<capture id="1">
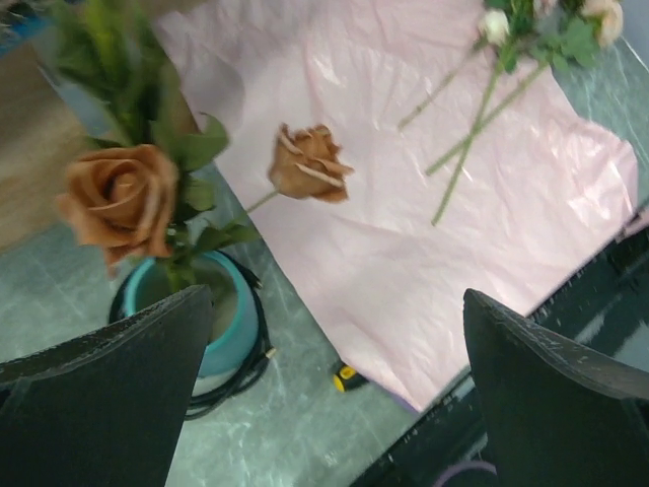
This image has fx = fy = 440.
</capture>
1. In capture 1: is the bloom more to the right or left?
right
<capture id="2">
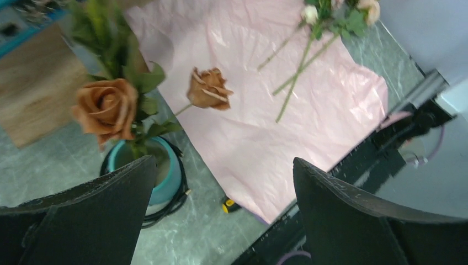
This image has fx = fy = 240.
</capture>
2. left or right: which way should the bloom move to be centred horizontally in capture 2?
left
